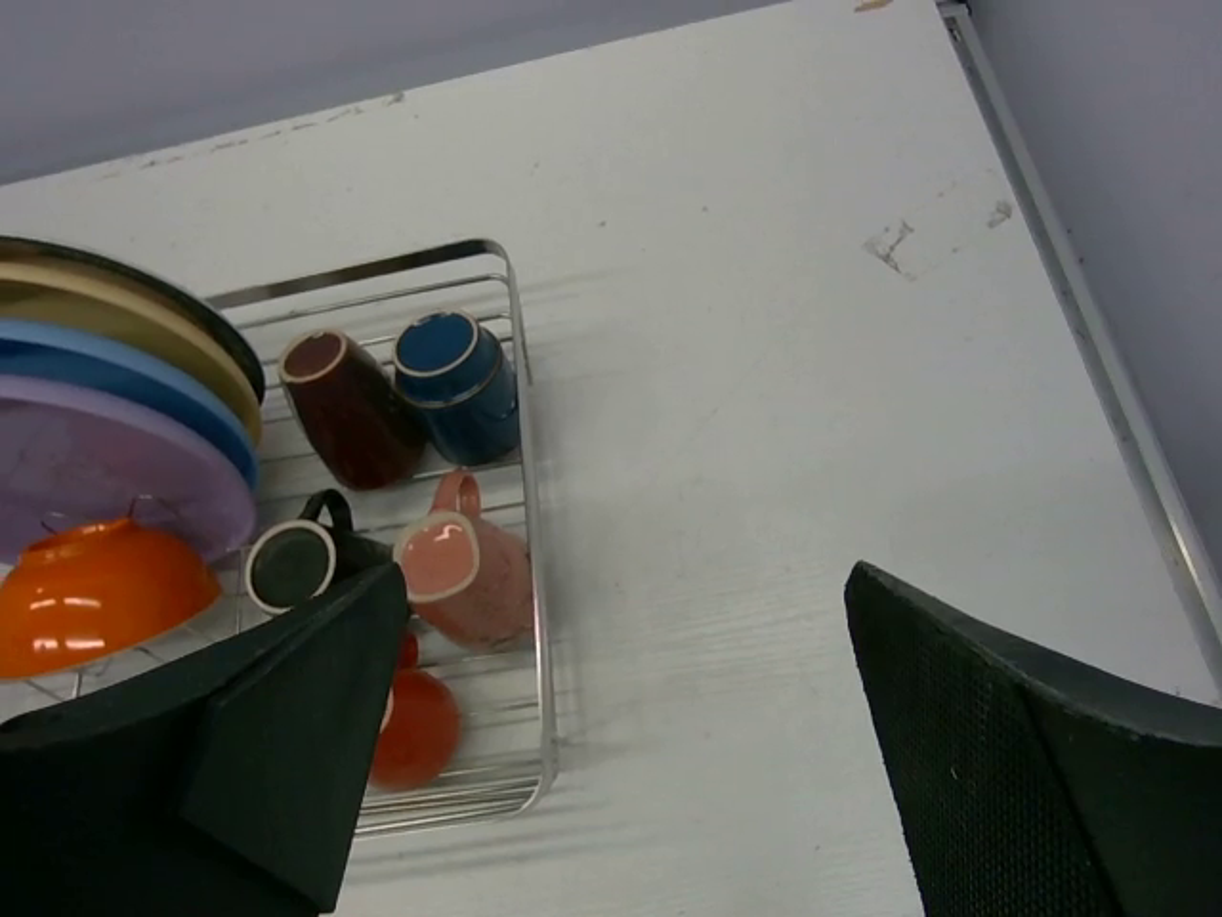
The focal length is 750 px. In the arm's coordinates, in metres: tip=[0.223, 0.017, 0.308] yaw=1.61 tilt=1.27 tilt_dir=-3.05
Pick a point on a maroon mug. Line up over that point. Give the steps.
Maroon mug: pixel (348, 405)
Going straight down, the gripper lands at: (713, 701)
Offset right in the image ~ -0.190 m
Offset up in the image ~ 0.150 m
Image right, in the arm's axes = (cos(yaw), sin(yaw)) = (cos(1.61), sin(1.61)) = (-0.039, 0.999)
Image up, in the arm's axes = (-sin(yaw), cos(yaw)) = (-0.999, -0.039)
Move = offset right * image right + offset up * image up = -0.190 * (-0.039, 0.999) + 0.150 * (-0.999, -0.039) = (-0.142, -0.196) m
Goal = tip + move = (0.223, 0.017) + (-0.142, -0.196) = (0.081, -0.179) m
Distance to move = sqrt((-0.142)**2 + (-0.196)**2) = 0.242 m
Already lined up (within 0.02 m)? 0.242 >= 0.02, so no
